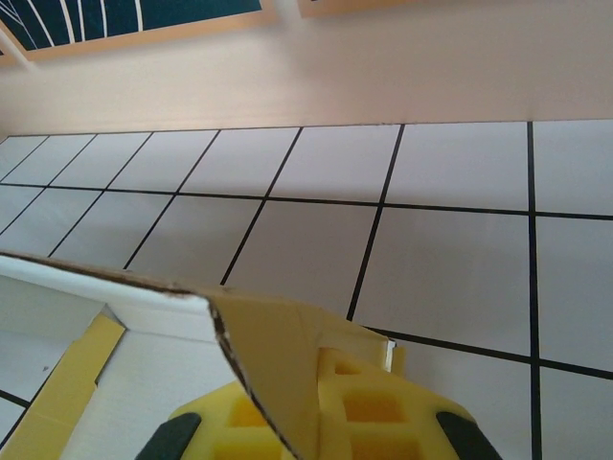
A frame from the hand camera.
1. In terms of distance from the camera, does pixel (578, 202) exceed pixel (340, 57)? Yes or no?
No.
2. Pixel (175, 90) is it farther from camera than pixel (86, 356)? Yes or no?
Yes.
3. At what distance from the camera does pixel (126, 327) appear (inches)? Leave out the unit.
10.7
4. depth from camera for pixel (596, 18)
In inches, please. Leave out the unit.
9.2
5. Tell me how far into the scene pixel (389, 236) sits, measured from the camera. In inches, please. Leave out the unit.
10.4
